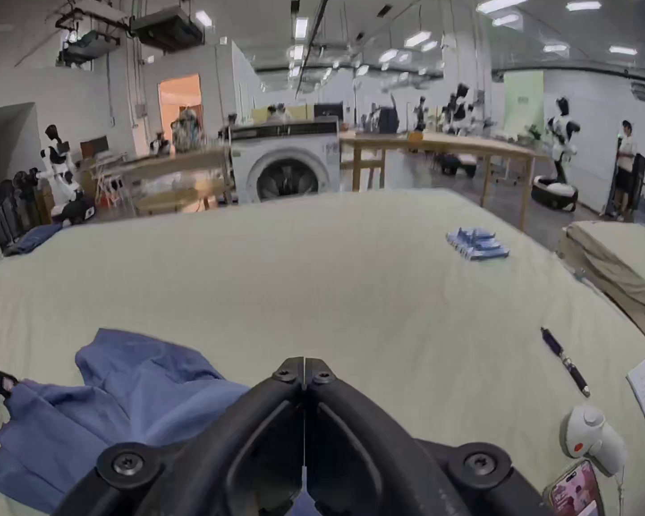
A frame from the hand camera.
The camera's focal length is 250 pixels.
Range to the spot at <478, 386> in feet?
0.8 ft
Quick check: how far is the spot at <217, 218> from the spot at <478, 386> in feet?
2.6 ft
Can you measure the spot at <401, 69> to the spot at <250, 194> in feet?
25.9 ft
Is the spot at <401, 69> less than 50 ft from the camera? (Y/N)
Y
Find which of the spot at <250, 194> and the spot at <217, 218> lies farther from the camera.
the spot at <250, 194>
